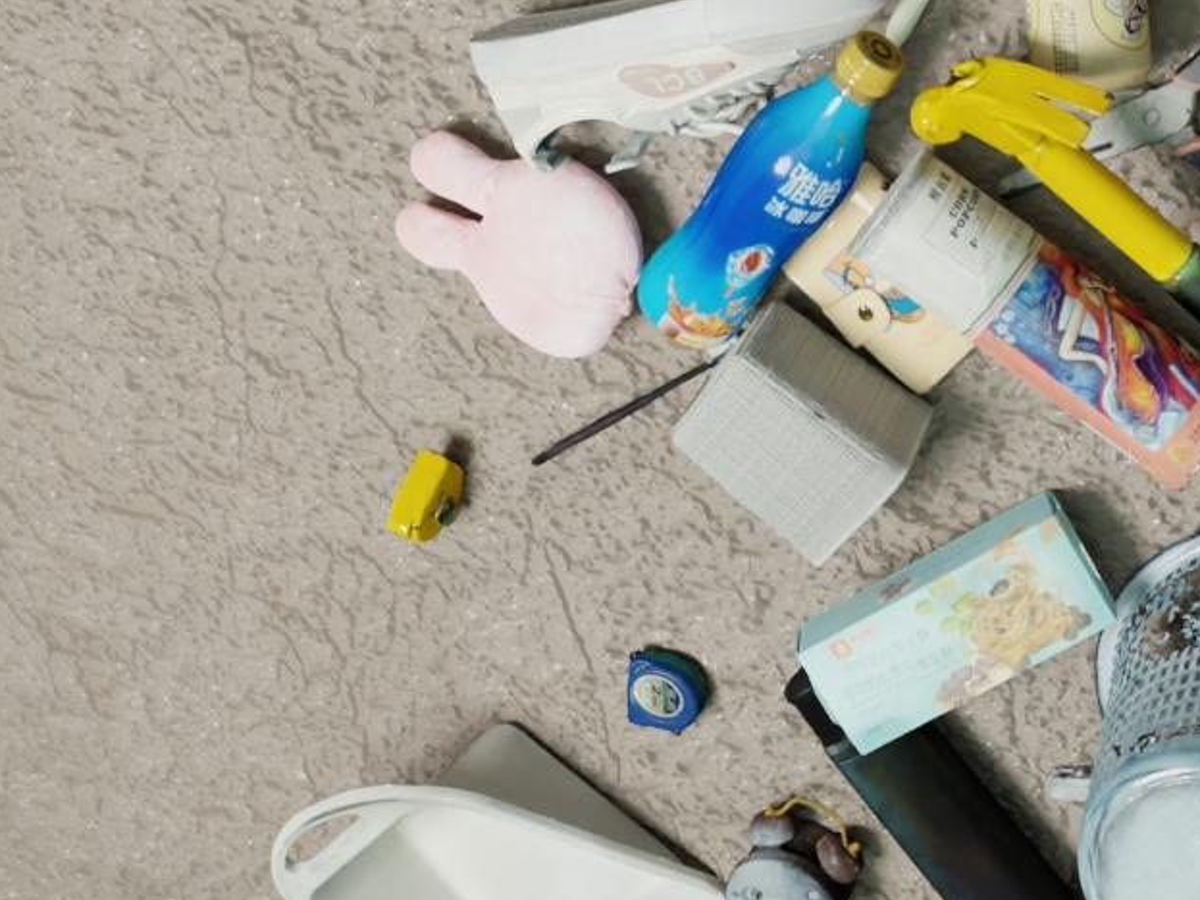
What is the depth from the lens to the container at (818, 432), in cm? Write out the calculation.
Edges: (718, 362), (889, 499)
Actual span across the line of sight ~ 12.4 cm
Span in the image = sqrt((889 - 718)**2 + (499 - 362)**2) = 219 px
Focal length ~ 1770 px
Depth = focal length * actual span / span in the image = 1770 * 12.4 / 219 = 100.2 cm
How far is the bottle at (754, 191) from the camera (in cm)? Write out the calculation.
Edges: (886, 36), (663, 336)
Actual span across the line of sight ~ 19.9 cm
Span in the image = sqrt((886 - 663)**2 + (336 - 36)**2) = 374 px
Depth = focal length * actual span / span in the image = 1770 * 19.9 / 374 = 94.2 cm
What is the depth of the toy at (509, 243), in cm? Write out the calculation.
Edges: (414, 144), (628, 315)
Actual span across the line of sight ~ 16.1 cm
Span in the image = sqrt((628 - 414)**2 + (315 - 144)**2) = 274 px
Depth = focal length * actual span / span in the image = 1770 * 16.1 / 274 = 104.0 cm
